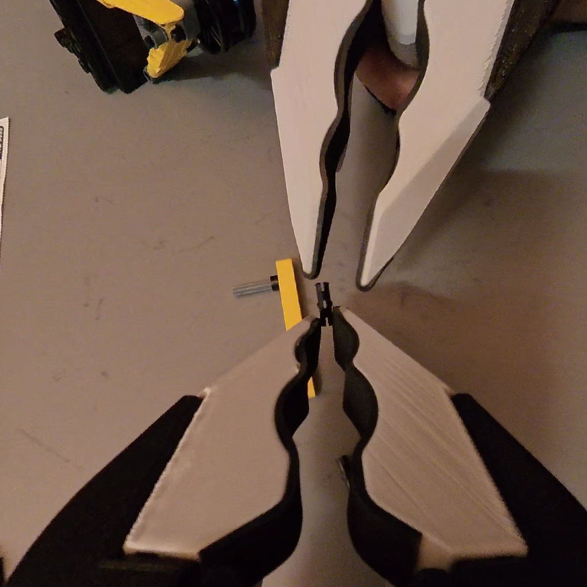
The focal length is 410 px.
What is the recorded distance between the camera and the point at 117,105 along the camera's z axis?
0.286 m

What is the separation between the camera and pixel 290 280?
19.9 centimetres

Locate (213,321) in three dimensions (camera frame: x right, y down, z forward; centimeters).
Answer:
(-3.7, 1.6, 20.3)

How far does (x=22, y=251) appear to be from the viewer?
239 mm

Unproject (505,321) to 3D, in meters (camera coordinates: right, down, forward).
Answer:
(0.099, 0.014, 0.182)

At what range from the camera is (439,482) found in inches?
2.67

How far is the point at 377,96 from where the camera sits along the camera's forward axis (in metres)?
0.196

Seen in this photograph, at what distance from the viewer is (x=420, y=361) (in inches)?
7.01

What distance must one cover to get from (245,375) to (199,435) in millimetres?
22

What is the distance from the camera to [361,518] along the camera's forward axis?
6.7 centimetres

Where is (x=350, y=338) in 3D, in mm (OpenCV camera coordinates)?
(17, 14, 118)

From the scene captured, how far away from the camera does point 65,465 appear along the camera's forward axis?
0.580ft

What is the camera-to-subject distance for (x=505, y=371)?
17.0 centimetres
